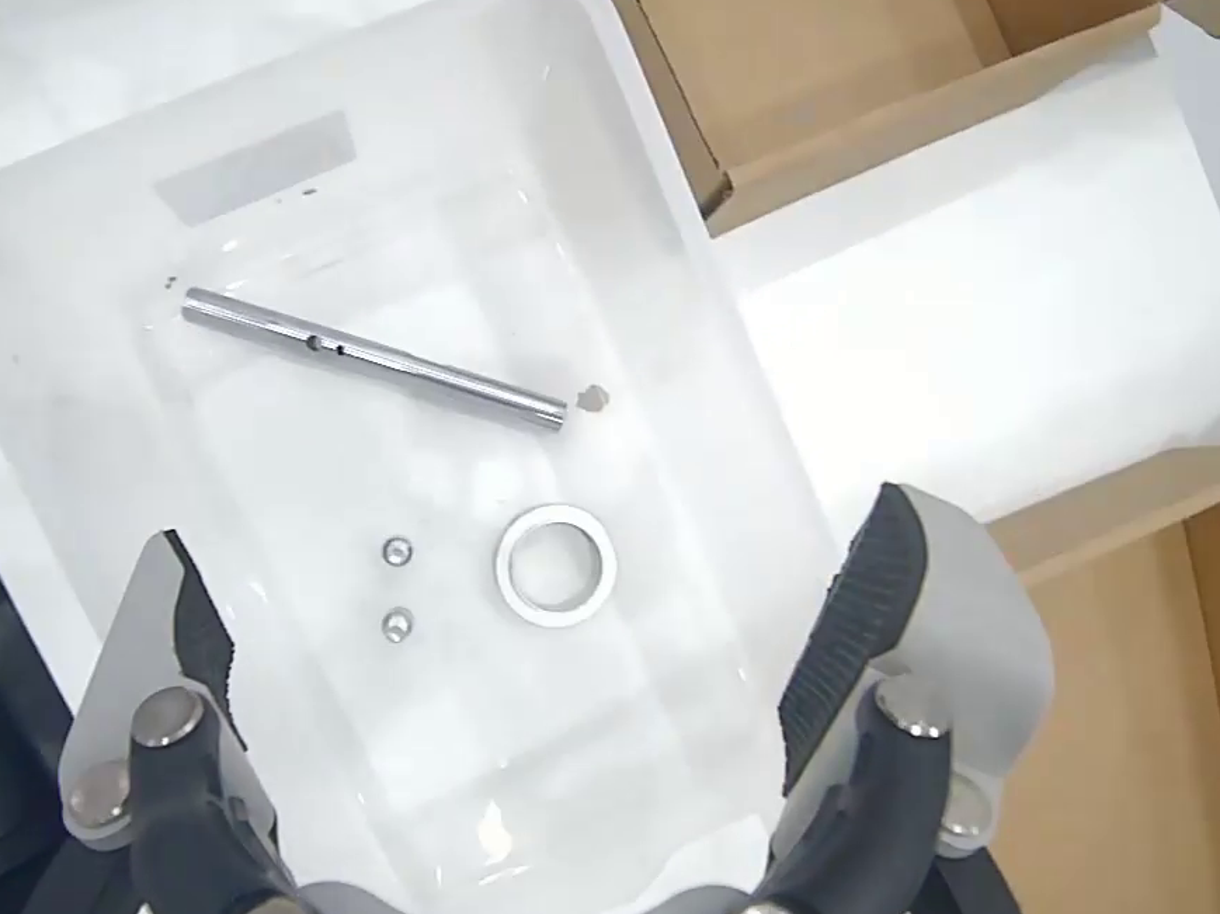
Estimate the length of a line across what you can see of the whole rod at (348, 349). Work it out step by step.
Real size: about 15.7 cm
Endpoints: (184, 300), (566, 415)
Size in pixels = sqrt((566 - 184)^2 + (415 - 300)^2) = 399 px
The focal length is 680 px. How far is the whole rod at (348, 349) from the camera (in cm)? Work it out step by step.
Depth = focal length * real size / size in pixels = 680 * 15.7 / 399 = 26.8 cm
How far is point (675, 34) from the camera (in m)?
0.30
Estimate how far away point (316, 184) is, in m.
0.27
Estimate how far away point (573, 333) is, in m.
0.29
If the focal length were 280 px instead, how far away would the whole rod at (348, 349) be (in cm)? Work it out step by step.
Depth = focal length * real size / size in pixels = 280 * 15.7 / 399 = 11.0 cm
